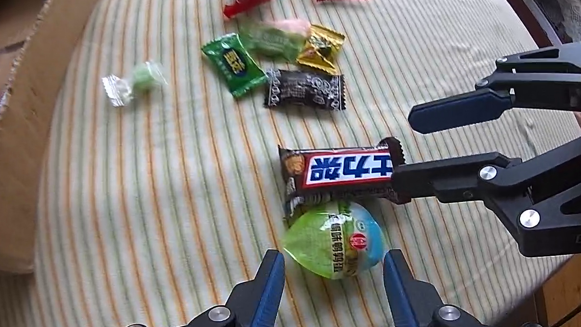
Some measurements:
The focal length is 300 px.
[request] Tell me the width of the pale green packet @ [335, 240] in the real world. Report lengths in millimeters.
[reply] approx. 42 mm
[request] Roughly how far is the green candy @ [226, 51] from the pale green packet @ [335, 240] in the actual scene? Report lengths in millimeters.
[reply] approx. 133 mm
